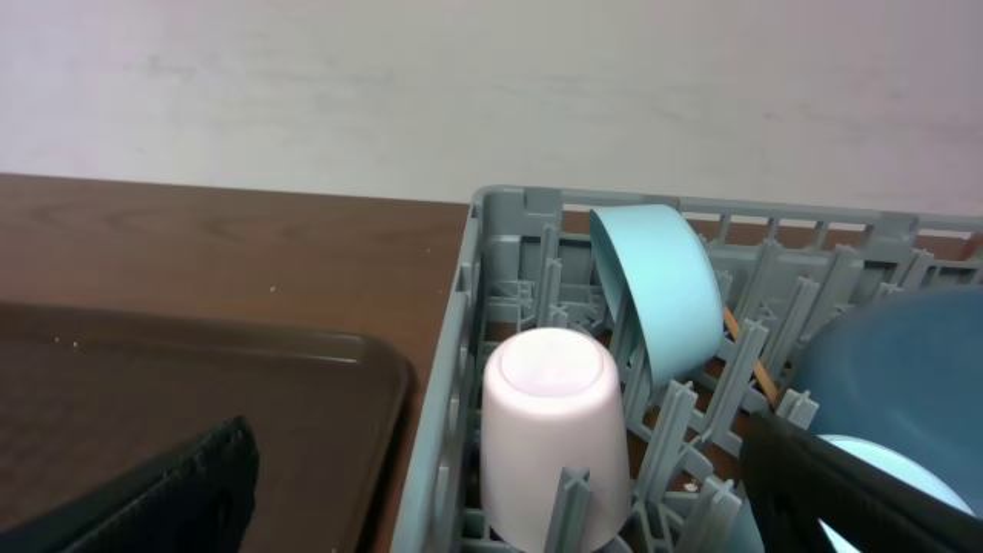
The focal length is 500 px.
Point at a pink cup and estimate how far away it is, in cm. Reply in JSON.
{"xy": [556, 430], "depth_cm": 19.2}
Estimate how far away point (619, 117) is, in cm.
55.7
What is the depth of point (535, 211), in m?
0.41
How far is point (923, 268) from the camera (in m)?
0.40
